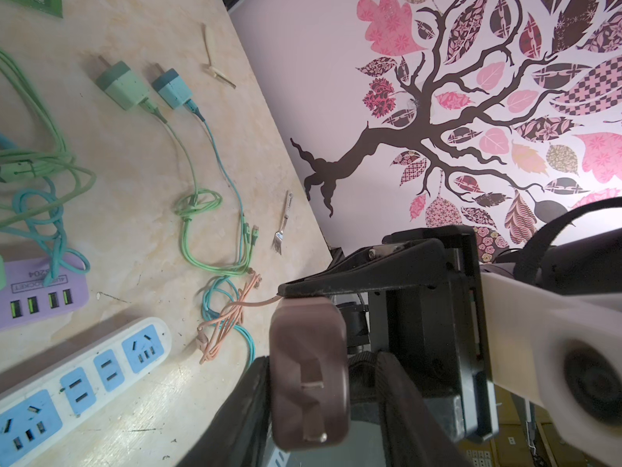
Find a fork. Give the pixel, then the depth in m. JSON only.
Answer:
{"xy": [283, 226], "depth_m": 0.604}

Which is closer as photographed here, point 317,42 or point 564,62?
point 564,62

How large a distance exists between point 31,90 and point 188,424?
39.4cm

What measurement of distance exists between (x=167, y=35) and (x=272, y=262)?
43.3 centimetres

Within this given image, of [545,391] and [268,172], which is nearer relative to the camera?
[545,391]

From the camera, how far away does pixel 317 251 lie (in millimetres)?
726

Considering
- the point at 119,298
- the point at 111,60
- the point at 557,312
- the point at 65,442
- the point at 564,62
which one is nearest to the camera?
the point at 557,312

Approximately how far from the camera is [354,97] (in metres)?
0.68

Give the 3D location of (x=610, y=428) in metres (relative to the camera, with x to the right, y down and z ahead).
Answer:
(0.080, 0.049, 0.068)

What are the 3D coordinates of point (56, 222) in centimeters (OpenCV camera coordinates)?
(-22.3, -0.9, 23.9)

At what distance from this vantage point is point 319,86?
698 millimetres

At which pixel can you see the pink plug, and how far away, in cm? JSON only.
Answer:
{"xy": [309, 380], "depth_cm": 8.7}

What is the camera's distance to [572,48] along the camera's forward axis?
1.592ft

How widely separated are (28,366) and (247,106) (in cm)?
54.6

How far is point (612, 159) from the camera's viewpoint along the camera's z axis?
520 mm

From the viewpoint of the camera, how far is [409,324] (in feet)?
0.51

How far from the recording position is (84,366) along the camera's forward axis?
0.819 ft

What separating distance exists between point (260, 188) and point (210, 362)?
32.9 cm

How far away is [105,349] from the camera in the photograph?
0.869 feet
